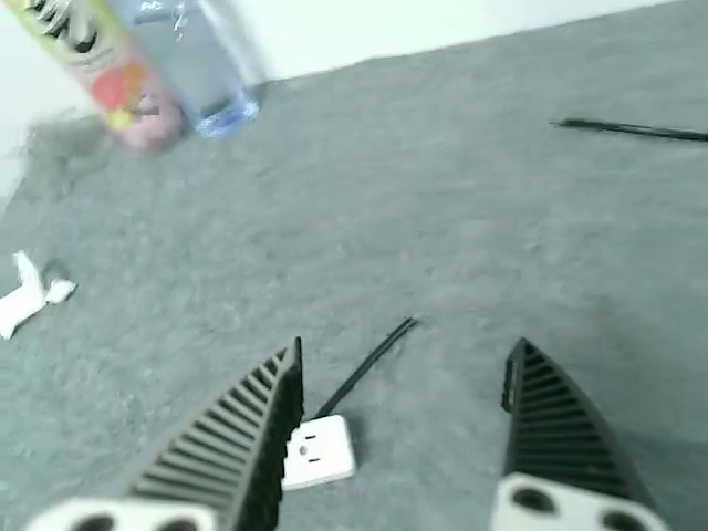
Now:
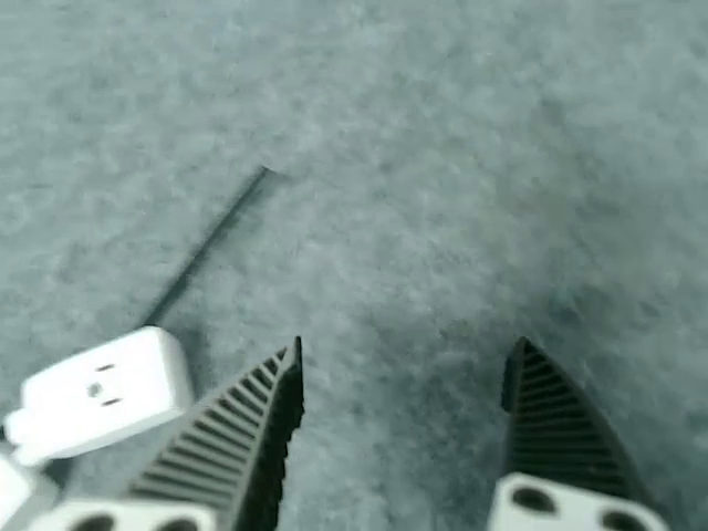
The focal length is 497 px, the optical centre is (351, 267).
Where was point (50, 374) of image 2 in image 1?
hidden
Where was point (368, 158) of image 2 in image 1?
[476, 312]
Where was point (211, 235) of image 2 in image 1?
[370, 354]
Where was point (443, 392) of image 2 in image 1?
hidden
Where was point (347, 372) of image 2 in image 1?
[462, 459]
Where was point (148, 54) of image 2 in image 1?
[323, 223]
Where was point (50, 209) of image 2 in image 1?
[257, 325]
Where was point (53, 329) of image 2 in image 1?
hidden
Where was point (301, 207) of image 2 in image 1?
[430, 341]
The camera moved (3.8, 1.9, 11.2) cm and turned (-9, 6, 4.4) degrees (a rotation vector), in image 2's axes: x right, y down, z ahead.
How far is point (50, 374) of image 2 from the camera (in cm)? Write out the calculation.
Same point in image 1: hidden, so can't triangulate
Depth ≈ 17.1 cm
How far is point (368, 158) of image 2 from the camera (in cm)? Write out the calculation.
Same point in image 1: (476, 312)
Lens distortion: small
Without the rotation = (476, 312) rotated by (9, -6, -4.4) degrees = (422, 226)
Parallax in y = 226 - 158 = 68 px
Pixels from centre = 226 - 267 = -41 px
Depth = (focal length × move down - pixels from centre × move ahead) / parallax = (497 × 1.9 - (-41) × 11.2) / 68 = (944.3 - (-459.2)) / 68 = 1403.5 / 68 = 20.6 cm
